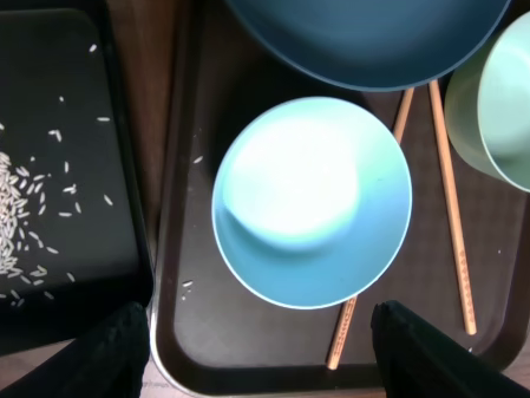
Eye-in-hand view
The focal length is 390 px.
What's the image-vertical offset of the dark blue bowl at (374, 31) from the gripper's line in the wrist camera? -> 53 mm up.
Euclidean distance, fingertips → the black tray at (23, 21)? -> 211 mm.
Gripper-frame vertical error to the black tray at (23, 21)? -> 61 mm up.
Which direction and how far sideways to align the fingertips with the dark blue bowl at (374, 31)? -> 78 mm to the right.
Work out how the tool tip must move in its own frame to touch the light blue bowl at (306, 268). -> 32 mm to the right, 87 mm down and 131 mm forward.
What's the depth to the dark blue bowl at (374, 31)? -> 254 mm.
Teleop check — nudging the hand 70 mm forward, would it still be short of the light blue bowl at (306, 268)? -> Yes.
